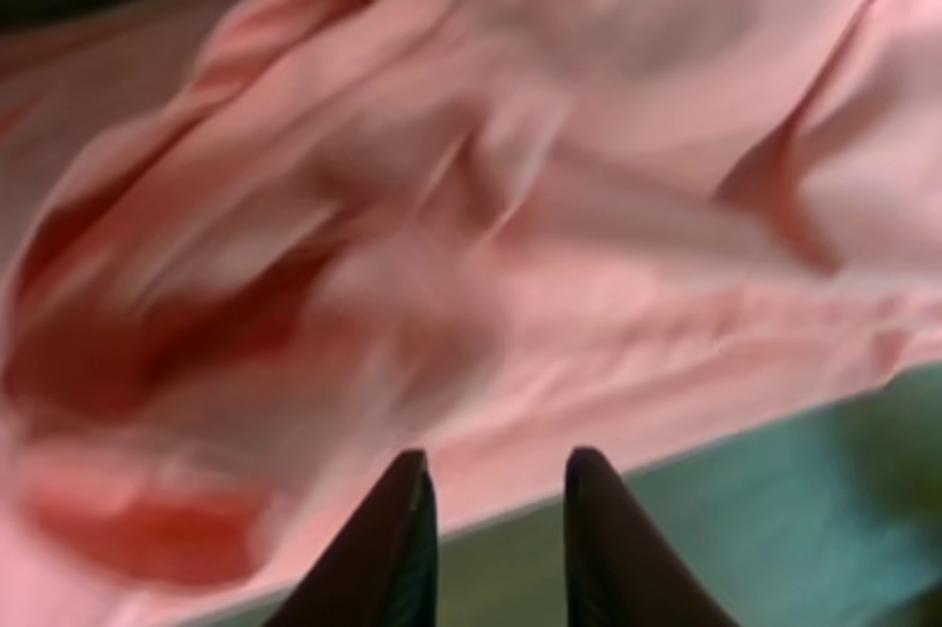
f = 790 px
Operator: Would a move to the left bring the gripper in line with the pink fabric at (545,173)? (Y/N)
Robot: N.
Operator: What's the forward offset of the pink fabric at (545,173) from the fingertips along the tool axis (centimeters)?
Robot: It's 11.9 centimeters.
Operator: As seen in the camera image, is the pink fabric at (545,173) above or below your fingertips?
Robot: The pink fabric at (545,173) appears above the fingertips in the camera image.
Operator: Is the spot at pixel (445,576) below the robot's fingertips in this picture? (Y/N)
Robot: Y.
